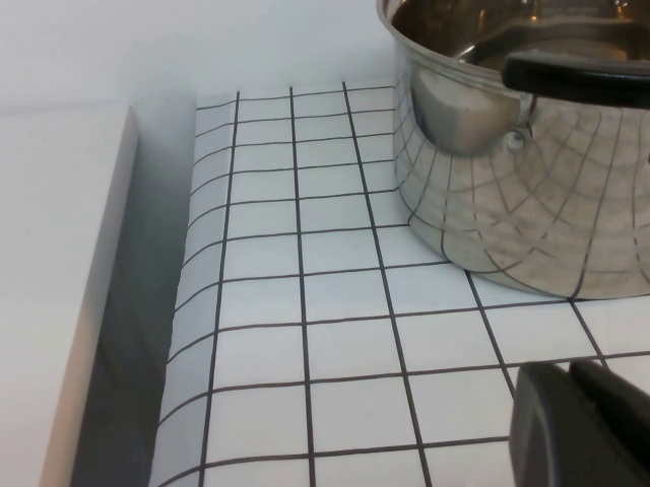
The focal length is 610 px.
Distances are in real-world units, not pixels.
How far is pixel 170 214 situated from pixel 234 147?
18.8cm

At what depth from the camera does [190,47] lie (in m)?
0.545

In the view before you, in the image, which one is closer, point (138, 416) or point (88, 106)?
point (88, 106)

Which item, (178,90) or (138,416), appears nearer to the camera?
(178,90)

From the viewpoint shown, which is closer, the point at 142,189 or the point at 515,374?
the point at 515,374

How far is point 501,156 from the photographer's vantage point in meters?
0.289

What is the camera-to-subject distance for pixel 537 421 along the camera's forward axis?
9.5cm

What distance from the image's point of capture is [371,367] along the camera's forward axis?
312 mm

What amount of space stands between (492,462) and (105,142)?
1.334ft

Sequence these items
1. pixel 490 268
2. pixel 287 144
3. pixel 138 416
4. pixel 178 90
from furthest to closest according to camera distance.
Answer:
1. pixel 138 416
2. pixel 178 90
3. pixel 287 144
4. pixel 490 268

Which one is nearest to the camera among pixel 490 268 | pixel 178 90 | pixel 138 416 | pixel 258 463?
pixel 258 463

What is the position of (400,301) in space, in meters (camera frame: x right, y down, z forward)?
(0.045, 0.028, 0.347)

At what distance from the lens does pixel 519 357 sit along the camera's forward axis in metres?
0.310

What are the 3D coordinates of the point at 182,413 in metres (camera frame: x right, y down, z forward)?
(-0.068, 0.079, 0.303)

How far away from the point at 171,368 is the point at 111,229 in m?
0.162

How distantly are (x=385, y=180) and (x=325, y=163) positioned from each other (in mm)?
51

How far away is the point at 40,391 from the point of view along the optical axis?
12.72 inches

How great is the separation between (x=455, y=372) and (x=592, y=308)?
0.088m

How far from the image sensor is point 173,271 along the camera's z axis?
2.308 ft

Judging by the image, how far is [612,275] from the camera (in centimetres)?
32.2

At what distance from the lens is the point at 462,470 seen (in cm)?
26.7

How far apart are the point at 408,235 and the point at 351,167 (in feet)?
0.301

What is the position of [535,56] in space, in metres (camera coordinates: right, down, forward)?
(0.075, -0.069, 0.216)
